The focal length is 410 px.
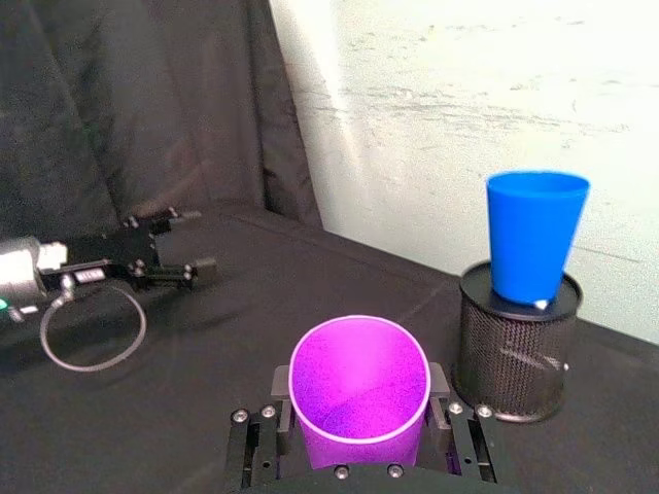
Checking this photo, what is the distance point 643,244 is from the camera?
58.0cm

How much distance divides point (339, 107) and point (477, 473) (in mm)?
933

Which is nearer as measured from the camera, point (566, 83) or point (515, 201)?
point (515, 201)

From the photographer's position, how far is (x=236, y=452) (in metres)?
0.126

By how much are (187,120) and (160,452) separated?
68.9cm

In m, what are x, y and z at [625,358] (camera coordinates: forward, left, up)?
(0.353, -0.261, -0.098)

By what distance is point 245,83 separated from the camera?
0.872m

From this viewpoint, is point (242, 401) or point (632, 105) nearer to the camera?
point (242, 401)

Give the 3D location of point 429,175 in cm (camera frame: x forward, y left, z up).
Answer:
(82.7, -20.6, 14.7)

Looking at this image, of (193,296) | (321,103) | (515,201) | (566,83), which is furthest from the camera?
(321,103)

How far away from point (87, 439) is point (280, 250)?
35.9 cm

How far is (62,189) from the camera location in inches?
28.66

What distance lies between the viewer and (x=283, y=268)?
1.886 feet

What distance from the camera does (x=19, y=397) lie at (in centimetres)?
38.1

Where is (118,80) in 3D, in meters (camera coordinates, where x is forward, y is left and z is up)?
(0.743, 0.388, 0.309)

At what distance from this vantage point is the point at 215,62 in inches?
32.54

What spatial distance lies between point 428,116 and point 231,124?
41.9 centimetres

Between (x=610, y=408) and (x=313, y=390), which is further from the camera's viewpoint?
(x=610, y=408)

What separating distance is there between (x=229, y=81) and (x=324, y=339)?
818 mm

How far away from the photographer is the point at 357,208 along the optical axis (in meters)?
1.036

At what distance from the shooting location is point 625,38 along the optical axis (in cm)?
51.4

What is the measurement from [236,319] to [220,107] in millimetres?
560

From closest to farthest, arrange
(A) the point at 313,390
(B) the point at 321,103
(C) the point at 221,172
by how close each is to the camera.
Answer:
(A) the point at 313,390 < (C) the point at 221,172 < (B) the point at 321,103
